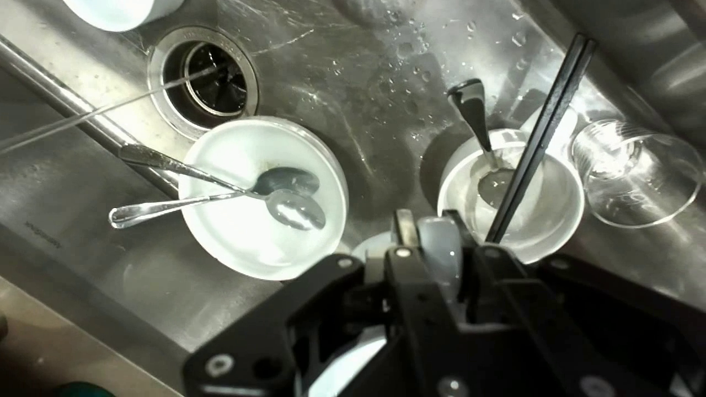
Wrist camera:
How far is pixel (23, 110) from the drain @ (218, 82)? 186 millimeters
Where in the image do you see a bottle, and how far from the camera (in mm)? I can't spot any bottle.
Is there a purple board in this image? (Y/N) N
